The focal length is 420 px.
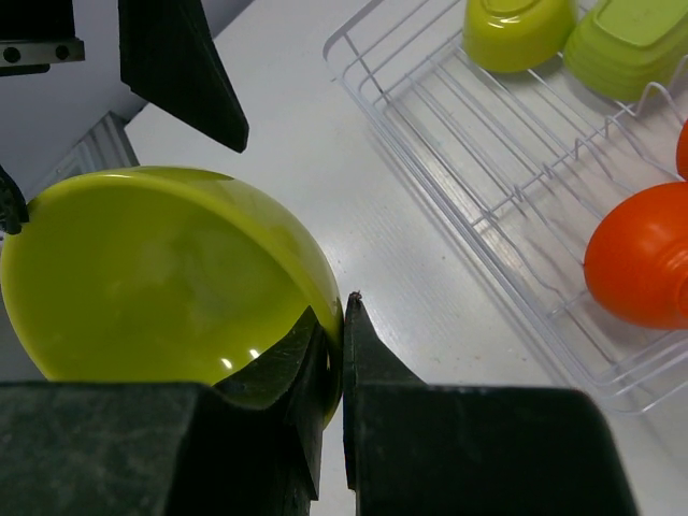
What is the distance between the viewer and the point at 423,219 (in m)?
0.456

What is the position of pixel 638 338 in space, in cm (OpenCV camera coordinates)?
(24.4, 7.0, 35.8)

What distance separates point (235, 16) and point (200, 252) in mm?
638

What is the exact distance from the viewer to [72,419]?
1.27 inches

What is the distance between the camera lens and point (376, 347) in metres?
0.099

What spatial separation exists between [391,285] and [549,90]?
0.259 meters

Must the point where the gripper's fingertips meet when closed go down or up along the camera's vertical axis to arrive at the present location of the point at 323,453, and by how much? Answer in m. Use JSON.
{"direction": "down", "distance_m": 0.025}

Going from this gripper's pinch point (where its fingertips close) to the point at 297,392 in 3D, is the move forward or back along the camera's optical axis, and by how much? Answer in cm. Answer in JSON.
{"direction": "back", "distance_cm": 7.6}

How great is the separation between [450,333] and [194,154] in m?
0.441

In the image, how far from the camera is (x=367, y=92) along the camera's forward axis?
0.519 metres

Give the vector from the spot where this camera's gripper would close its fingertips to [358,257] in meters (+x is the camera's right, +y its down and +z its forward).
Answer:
(0.012, -0.017, 0.326)

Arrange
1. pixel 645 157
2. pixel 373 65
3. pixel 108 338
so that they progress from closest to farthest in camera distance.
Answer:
pixel 108 338 < pixel 645 157 < pixel 373 65

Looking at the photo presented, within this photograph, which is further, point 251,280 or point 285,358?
point 251,280

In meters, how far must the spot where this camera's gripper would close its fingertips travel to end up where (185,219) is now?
0.068

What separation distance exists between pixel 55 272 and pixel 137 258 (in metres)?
0.028

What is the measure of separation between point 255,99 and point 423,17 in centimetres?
24.5

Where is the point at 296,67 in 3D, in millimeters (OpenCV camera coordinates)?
(-77, -256, 572)

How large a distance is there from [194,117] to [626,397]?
389 millimetres

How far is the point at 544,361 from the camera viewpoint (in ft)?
1.254

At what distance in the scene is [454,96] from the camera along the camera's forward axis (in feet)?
1.549

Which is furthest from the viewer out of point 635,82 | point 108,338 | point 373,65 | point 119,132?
point 119,132

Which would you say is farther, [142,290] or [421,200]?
[421,200]

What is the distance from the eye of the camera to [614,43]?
0.351m

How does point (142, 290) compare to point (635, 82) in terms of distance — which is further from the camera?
point (635, 82)

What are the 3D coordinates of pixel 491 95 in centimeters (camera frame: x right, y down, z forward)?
(15.1, -17.4, 45.6)

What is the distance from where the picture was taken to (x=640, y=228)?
0.921 ft

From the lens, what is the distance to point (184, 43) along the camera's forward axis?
0.560ft
